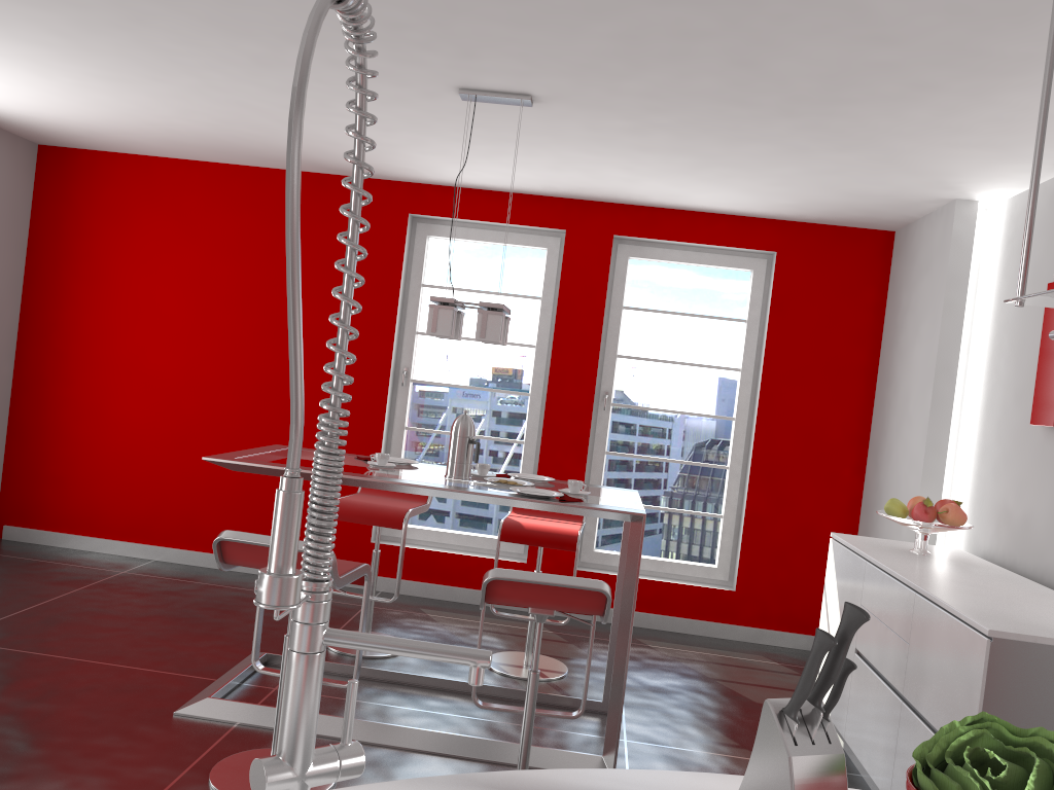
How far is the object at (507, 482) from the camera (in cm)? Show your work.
Endpoints: (485, 481), (534, 485)
True size ≈ 20.2 cm
Size in the image = √((534 - 485)² + (485 - 481)²) = 49 px
Focal length ≈ 910 px
Depth = focal length × true size / size in the image = 910 × 20.2 / 49 = 375.1 cm
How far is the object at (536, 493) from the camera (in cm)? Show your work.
Endpoints: (513, 489), (563, 495)
True size ≈ 19.6 cm
Size in the image = √((563 - 513)² + (495 - 489)²) = 50 px
Depth = focal length × true size / size in the image = 910 × 19.6 / 50 = 356.7 cm
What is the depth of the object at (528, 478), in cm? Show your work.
Endpoints: (509, 476), (554, 480)
True size ≈ 19.9 cm
Size in the image = √((554 - 509)² + (480 - 476)²) = 45 px
Depth = focal length × true size / size in the image = 910 × 19.9 / 45 = 402.4 cm
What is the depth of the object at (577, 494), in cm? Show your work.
Endpoints: (558, 492), (590, 493)
True size ≈ 13.1 cm
Size in the image = √((590 - 558)² + (493 - 492)²) = 32 px
Depth = focal length × true size / size in the image = 910 × 13.1 / 32 = 372.5 cm
